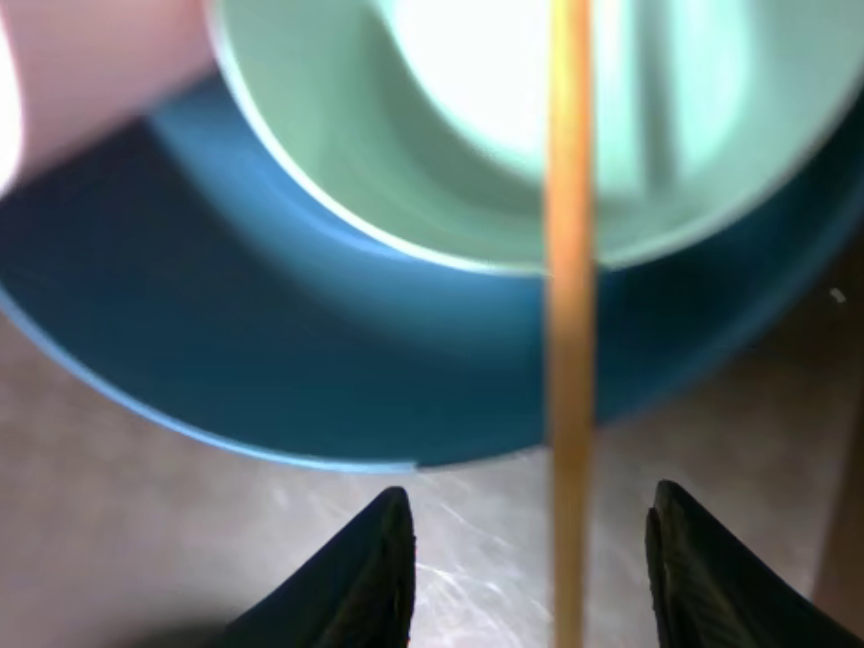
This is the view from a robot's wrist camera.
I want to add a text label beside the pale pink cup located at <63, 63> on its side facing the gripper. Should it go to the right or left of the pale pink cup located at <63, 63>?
right
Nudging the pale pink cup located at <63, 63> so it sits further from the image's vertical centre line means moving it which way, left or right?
left
